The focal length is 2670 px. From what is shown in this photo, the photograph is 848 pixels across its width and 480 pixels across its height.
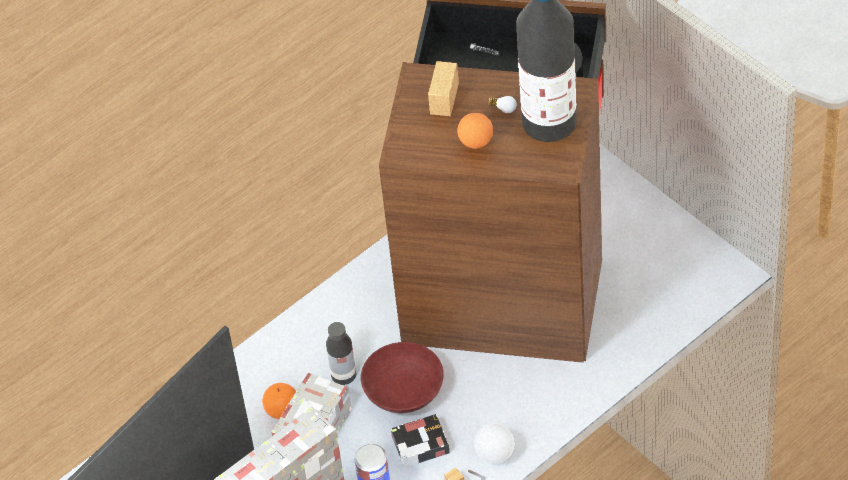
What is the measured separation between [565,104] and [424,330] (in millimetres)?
578

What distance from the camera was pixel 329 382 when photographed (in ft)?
14.742

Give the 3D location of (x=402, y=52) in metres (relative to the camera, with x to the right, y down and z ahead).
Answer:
(-0.051, -0.441, 6.265)

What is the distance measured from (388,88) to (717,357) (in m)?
1.469

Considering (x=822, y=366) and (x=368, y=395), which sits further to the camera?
(x=822, y=366)

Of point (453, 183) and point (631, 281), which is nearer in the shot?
point (453, 183)

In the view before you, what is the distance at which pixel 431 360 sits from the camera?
14.954ft

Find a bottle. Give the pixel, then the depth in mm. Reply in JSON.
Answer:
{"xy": [340, 354], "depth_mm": 4505}

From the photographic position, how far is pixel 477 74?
434.5cm

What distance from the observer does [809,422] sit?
555.4cm

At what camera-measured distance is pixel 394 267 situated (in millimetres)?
4445

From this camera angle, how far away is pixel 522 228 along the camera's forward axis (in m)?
4.301

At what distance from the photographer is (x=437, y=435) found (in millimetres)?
4464

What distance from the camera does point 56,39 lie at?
6.364 m

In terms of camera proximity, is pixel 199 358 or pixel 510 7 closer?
pixel 199 358

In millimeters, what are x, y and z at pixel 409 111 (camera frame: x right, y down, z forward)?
(-23, -207, 4305)

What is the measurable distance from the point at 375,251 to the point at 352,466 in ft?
1.492

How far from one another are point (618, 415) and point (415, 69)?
4.540ft
